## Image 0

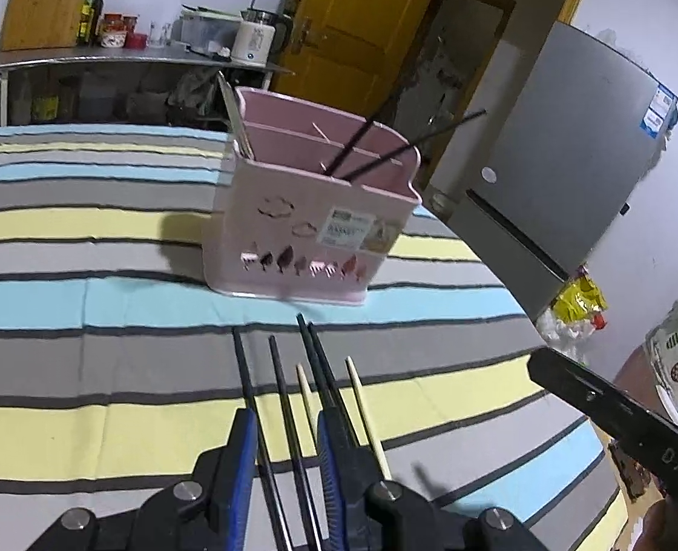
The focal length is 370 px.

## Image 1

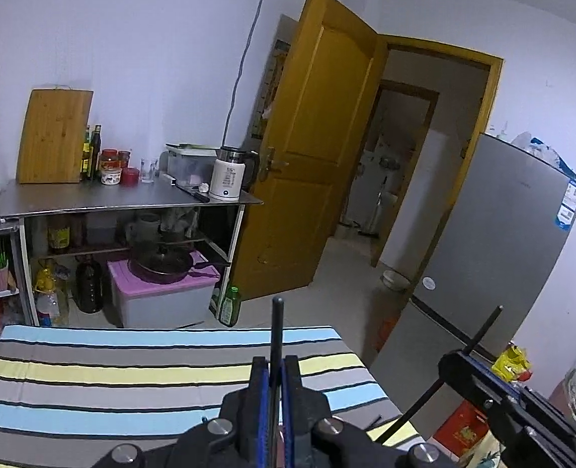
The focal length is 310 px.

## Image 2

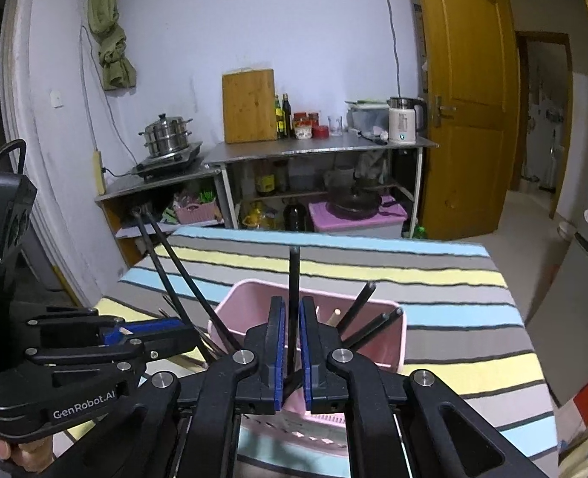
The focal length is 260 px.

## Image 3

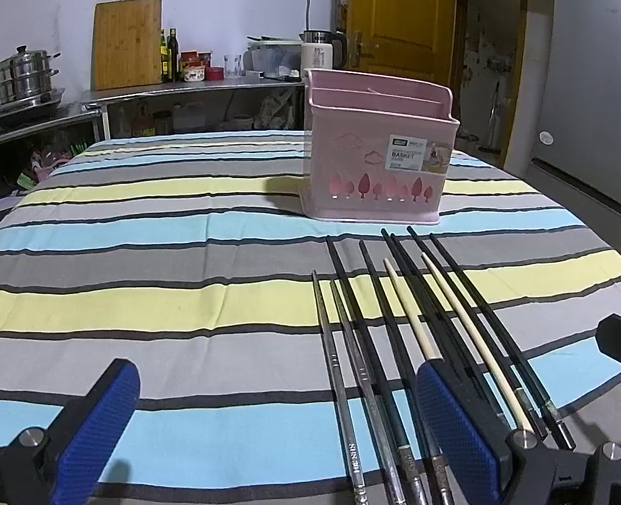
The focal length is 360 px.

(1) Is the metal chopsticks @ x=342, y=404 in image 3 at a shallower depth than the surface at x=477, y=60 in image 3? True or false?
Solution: true
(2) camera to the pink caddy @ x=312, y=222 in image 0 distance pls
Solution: 26.6 cm
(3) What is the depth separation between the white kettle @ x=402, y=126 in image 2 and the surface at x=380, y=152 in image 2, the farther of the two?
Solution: 30.6 cm
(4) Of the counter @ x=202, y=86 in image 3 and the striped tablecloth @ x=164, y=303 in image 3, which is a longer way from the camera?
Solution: the counter
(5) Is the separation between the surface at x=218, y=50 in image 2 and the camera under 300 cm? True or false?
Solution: true
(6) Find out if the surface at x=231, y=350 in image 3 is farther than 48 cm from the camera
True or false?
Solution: false
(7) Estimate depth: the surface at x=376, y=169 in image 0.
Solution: 30.3 cm
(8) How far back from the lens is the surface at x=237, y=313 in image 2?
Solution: 22.4 cm
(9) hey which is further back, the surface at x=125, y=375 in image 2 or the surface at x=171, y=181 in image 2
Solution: the surface at x=171, y=181 in image 2
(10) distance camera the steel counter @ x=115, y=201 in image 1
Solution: 107.3 cm
